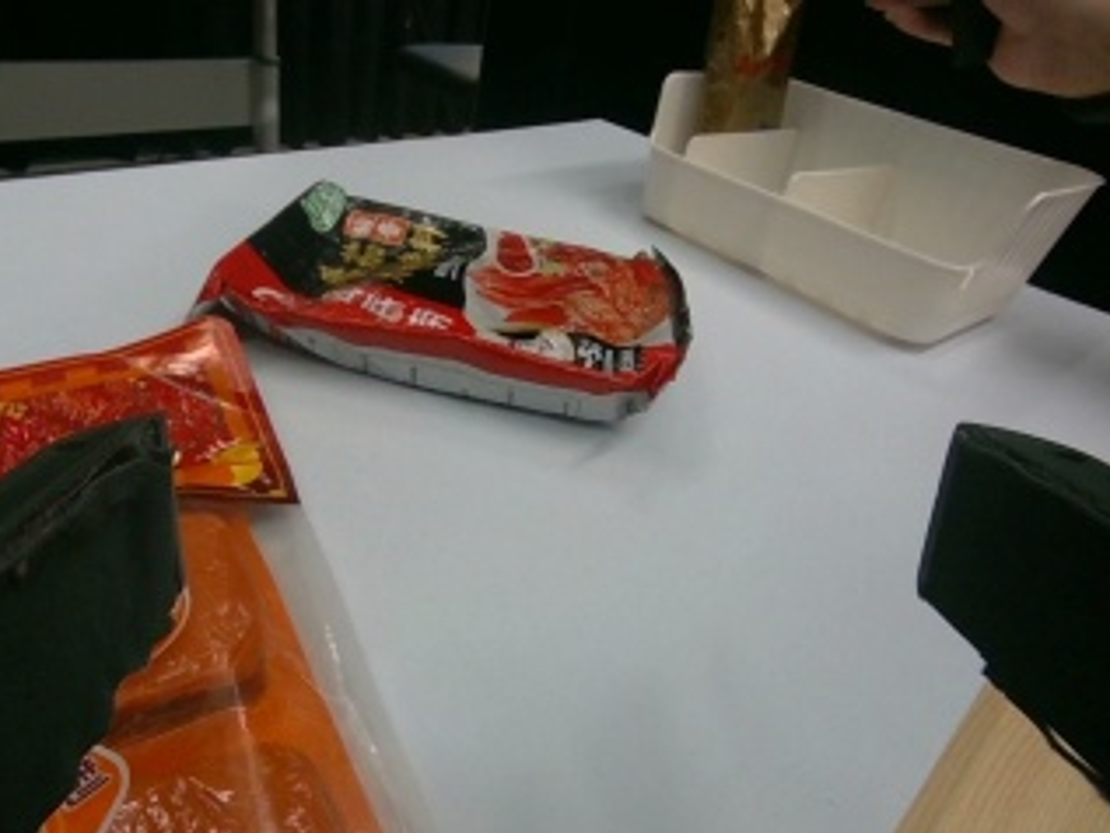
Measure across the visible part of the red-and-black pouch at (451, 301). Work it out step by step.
Actual size ~ 19.3 cm
Endpoints: (228, 254), (683, 350)
Apparent size = sqrt((683 - 228)**2 + (350 - 254)**2) = 465 px
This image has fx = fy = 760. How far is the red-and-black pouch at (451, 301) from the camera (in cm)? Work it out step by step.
Distance from the camera = focal length * actual size / apparent size = 760 * 19.3 / 465 = 31.5 cm
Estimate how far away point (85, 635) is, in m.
0.069
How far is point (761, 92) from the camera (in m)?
0.516
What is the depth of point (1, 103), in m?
1.501
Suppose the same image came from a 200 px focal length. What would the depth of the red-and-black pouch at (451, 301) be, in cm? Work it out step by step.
Distance from the camera = focal length * actual size / apparent size = 200 * 19.3 / 465 = 8.3 cm
